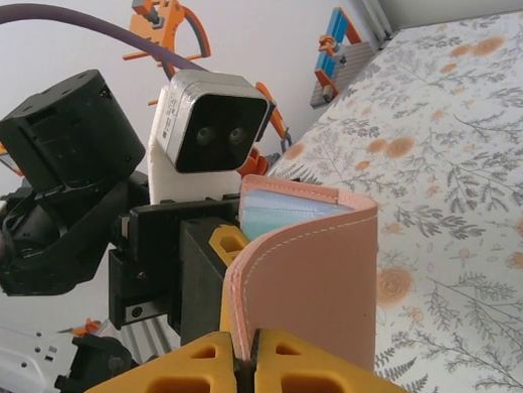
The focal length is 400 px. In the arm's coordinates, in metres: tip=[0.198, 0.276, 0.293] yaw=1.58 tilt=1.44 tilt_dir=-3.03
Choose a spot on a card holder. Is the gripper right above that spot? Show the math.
Card holder: pixel (304, 279)
Going straight down, the gripper lands: below the picture
Error right in the picture ≈ 0.013 m
Error up in the picture ≈ 0.024 m
Picture right, in the arm's axes = (cos(yaw), sin(yaw)) = (cos(1.58), sin(1.58)) = (-0.009, 1.000)
Picture up, in the arm's axes = (-sin(yaw), cos(yaw)) = (-1.000, -0.009)
Move = error right × picture right + error up × picture up = 0.013 × (-0.009, 1.000) + 0.024 × (-1.000, -0.009) = (-0.024, 0.013) m
Target = tip + move = (0.198, 0.276) + (-0.024, 0.013) = (0.174, 0.289) m
Length of the move = √((-0.024)² + 0.013²) = 0.027 m
Lined up (within 0.02 m)? 0.027 ≥ 0.02, so no
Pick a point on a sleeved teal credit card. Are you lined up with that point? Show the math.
Sleeved teal credit card: pixel (266, 211)
Going straight down, the gripper lands: below the picture
Error right in the picture ≈ -0.006 m
Error up in the picture ≈ 0.086 m
Picture right, in the arm's axes = (cos(yaw), sin(yaw)) = (cos(1.58), sin(1.58)) = (-0.009, 1.000)
Picture up, in the arm's axes = (-sin(yaw), cos(yaw)) = (-1.000, -0.009)
Move = error right × picture right + error up × picture up = -0.006 × (-0.009, 1.000) + 0.086 × (-1.000, -0.009) = (-0.086, -0.007) m
Target = tip + move = (0.198, 0.276) + (-0.086, -0.007) = (0.112, 0.269) m
Length of the move = √((-0.086)² + (-0.007)²) = 0.086 m
Lined up (within 0.02 m)? 0.086 ≥ 0.02, so no
